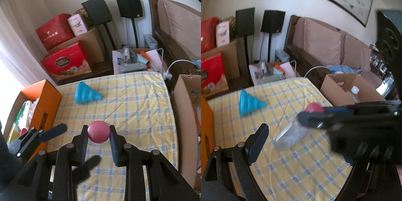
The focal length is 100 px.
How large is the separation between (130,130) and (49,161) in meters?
0.184

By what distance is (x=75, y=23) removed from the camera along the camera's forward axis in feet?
1.529

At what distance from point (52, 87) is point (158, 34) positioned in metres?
0.824

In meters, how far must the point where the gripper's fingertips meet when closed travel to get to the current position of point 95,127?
0.024

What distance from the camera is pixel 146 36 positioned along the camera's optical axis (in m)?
0.680

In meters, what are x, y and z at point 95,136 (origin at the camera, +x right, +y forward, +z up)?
(-0.006, 0.102, -0.040)

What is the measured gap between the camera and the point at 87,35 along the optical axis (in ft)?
1.685

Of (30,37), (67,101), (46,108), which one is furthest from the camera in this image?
(30,37)

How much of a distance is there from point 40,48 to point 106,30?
1.853 feet

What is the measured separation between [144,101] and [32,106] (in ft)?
1.178

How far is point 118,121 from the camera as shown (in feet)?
0.743

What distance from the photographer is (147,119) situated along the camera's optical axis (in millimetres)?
205

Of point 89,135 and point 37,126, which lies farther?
point 37,126

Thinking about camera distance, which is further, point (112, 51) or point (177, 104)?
point (112, 51)

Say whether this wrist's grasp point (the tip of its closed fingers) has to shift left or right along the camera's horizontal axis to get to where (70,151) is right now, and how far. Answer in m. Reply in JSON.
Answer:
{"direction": "left", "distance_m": 0.023}

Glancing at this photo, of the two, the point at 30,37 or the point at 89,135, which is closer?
the point at 89,135

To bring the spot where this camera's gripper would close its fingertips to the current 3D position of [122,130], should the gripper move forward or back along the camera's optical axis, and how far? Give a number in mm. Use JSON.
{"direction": "forward", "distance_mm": 83}

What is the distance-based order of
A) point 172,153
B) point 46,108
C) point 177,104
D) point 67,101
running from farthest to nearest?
1. point 67,101
2. point 46,108
3. point 177,104
4. point 172,153

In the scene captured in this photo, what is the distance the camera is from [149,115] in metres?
0.208

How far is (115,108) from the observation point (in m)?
0.249

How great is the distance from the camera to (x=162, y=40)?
44.9 cm

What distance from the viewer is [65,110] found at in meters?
0.298

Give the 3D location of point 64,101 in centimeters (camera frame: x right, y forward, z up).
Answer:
(-12.9, 32.4, -0.4)

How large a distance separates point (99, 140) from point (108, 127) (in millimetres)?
18

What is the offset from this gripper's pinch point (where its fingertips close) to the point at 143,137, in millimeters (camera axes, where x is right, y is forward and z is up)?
(99, 57, -44)

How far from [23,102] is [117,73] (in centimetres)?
52.9

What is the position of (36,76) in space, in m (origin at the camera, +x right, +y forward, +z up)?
(-0.409, 0.490, 0.157)
